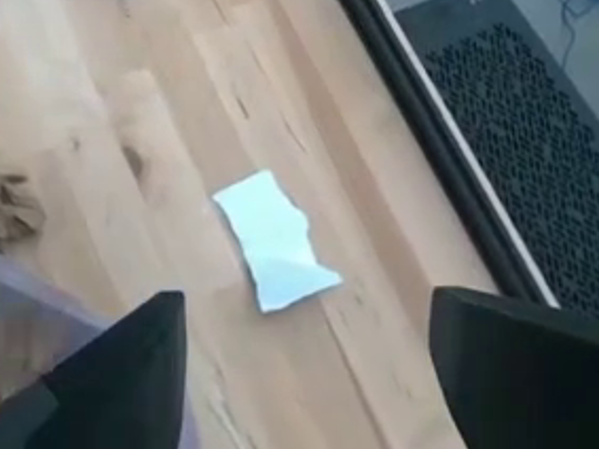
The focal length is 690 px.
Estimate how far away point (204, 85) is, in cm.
53.8
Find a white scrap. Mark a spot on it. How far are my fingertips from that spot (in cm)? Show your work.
Where the fingertips would meet: pixel (307, 315), depth ≈ 10.9 cm
White scrap: pixel (271, 242), depth ≈ 50.3 cm
Ahead = object depth - fingertip depth = 50.3 - 10.9 = 39.4 cm
Right of the fingertips ≈ 1.2 cm
Down from the fingertips ≈ 1.4 cm
Total distance = sqrt(ahead^2 + right^2 + down^2) = sqrt(39.4^2 + 1.2^2 + 1.4^2) = 39.4 cm
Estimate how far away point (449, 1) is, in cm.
90.8
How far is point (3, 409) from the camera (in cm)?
7.0
